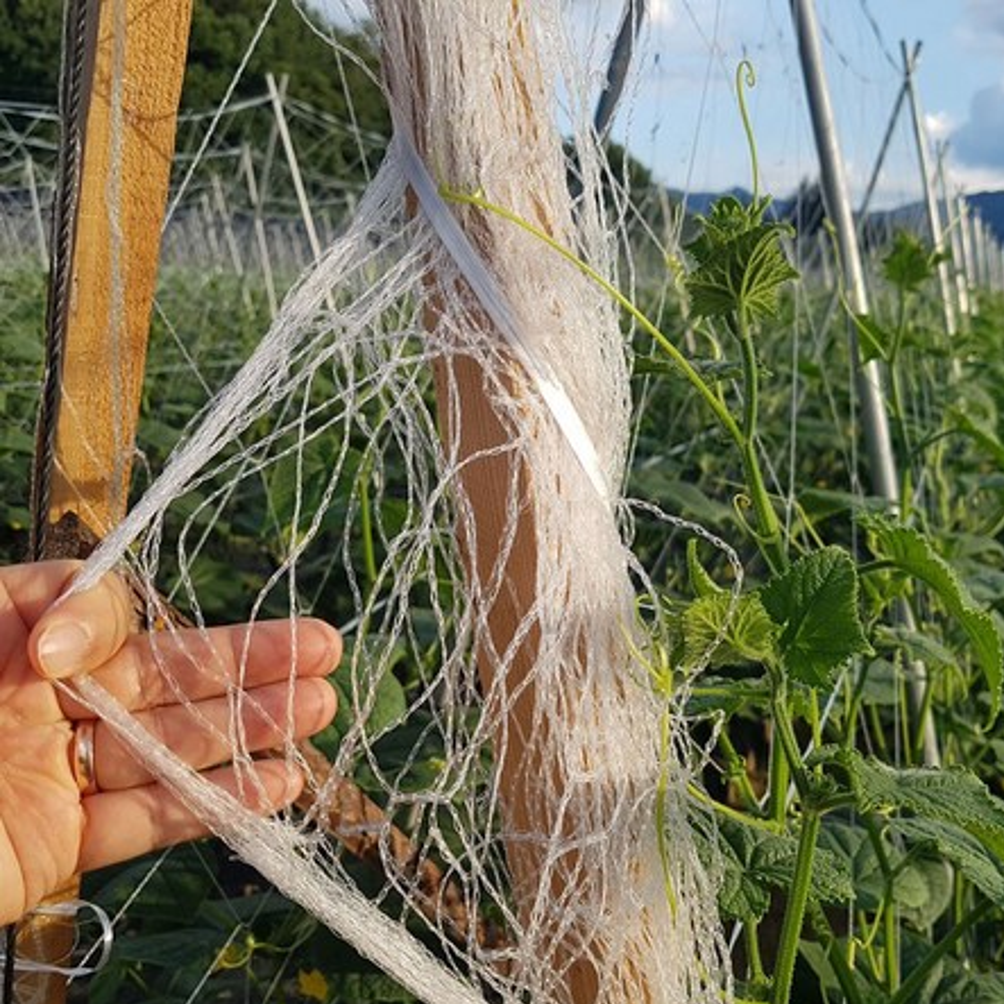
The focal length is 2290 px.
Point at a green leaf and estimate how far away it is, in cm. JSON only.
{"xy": [946, 592], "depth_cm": 90.8}
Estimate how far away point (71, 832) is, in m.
0.95
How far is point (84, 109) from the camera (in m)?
0.93
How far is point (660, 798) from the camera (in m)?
0.88
